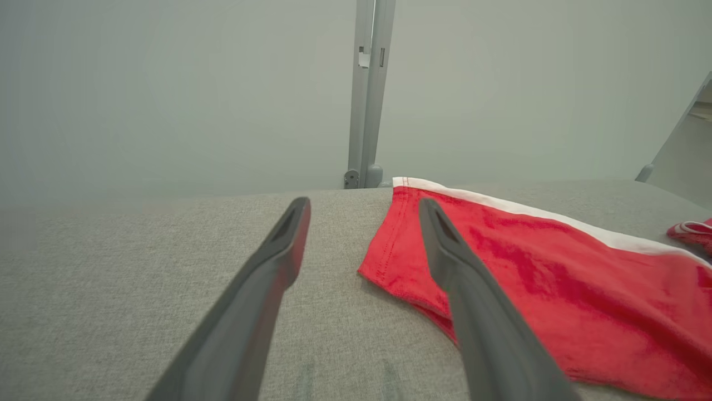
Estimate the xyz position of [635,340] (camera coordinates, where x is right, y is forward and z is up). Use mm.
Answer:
(174, 162, -96)

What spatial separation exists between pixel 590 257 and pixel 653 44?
0.782 meters

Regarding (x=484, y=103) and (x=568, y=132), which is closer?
(x=484, y=103)

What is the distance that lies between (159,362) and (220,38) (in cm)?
49.1

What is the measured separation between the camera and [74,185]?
540 millimetres

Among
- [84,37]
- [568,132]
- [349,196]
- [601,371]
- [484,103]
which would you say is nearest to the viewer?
[601,371]

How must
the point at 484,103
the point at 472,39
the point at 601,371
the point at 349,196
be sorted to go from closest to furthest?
1. the point at 601,371
2. the point at 349,196
3. the point at 472,39
4. the point at 484,103

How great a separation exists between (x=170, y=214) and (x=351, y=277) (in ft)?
0.652

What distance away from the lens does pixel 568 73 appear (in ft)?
2.067

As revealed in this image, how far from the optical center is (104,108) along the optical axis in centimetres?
48.0

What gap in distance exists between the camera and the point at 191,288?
0.197 meters

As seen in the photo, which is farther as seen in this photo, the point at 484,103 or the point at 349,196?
the point at 484,103

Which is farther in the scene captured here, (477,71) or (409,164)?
(409,164)

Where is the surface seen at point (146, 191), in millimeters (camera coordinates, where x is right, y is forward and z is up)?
(-461, 578, -5)

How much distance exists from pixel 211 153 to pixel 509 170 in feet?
2.470

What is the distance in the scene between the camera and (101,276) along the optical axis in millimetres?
199

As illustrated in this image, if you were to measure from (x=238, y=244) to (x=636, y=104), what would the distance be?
1.026 m

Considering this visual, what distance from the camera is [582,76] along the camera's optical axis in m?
0.640

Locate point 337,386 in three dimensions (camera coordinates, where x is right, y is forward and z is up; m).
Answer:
(-0.012, 0.150, -0.111)

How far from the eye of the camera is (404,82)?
0.573m

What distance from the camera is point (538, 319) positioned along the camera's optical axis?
0.578ft

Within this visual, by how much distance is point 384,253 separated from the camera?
0.223 meters

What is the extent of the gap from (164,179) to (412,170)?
569 mm
